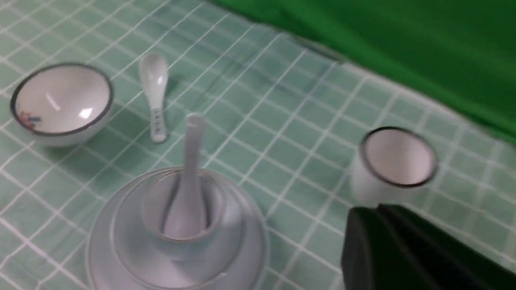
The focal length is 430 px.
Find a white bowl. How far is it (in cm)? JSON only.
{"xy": [63, 96], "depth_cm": 52.8}
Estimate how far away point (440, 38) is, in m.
0.55
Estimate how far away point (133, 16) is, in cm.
66.9
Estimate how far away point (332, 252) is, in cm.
46.3
